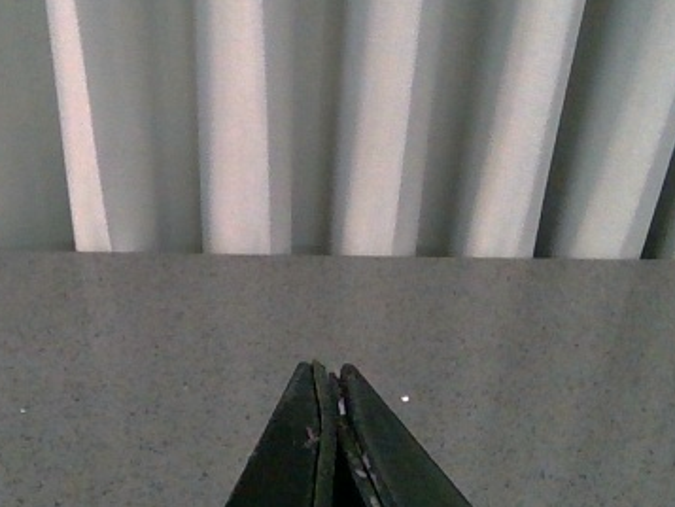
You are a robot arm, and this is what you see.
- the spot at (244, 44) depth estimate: 53.5 centimetres.
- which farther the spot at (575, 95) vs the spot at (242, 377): The spot at (575, 95).
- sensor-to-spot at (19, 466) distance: 42.0 centimetres.
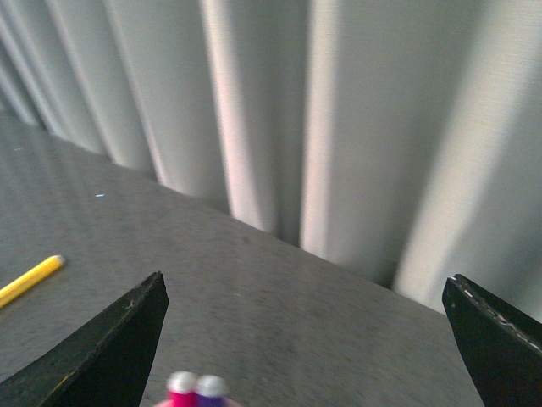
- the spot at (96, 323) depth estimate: 7.5 centimetres.
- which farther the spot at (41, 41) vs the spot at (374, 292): The spot at (41, 41).
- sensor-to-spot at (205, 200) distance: 53.1 centimetres.
